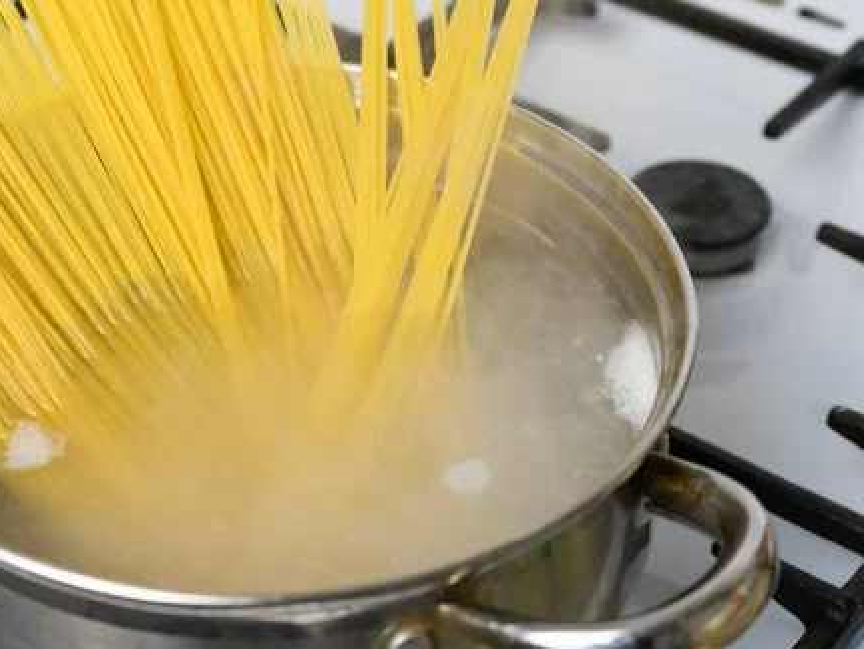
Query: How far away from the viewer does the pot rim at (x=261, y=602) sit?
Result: Along the camera's viewing axis, the pot rim at (x=261, y=602) is 50.0 cm out.
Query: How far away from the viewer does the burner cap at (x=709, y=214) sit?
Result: Along the camera's viewing axis, the burner cap at (x=709, y=214) is 75.8 cm out.
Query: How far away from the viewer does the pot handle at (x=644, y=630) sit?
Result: Along the camera's viewing axis, the pot handle at (x=644, y=630) is 50.7 cm out.
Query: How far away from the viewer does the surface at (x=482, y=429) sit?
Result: Along the camera's viewing axis, the surface at (x=482, y=429) is 63.2 cm out.
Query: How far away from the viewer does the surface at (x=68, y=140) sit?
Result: Along the camera's viewing axis, the surface at (x=68, y=140) is 63.2 cm out.
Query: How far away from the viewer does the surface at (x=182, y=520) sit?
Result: Along the camera's viewing axis, the surface at (x=182, y=520) is 59.5 cm out.
